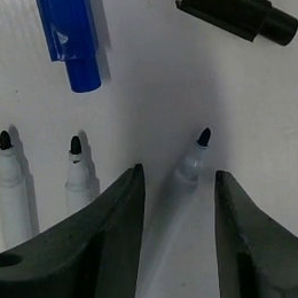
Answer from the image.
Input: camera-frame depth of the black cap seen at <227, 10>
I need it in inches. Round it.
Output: 5 in.
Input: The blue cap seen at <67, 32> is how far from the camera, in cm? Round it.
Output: 12 cm.
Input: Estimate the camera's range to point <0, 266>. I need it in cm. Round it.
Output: 8 cm.
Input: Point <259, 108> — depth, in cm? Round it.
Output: 14 cm.
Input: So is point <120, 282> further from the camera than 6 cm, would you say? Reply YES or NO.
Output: YES.
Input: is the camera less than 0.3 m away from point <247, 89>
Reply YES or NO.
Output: YES.
